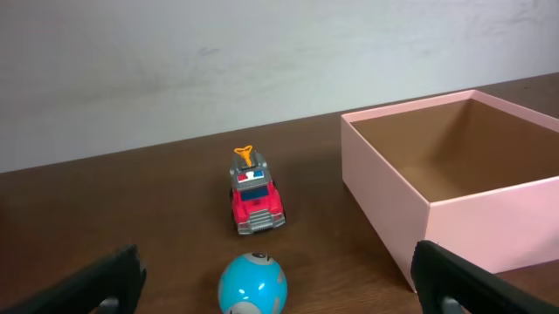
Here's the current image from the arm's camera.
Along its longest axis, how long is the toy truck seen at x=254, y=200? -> 109 mm.
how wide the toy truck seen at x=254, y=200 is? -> 52 mm.
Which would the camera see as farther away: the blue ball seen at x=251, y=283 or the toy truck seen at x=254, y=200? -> The toy truck.
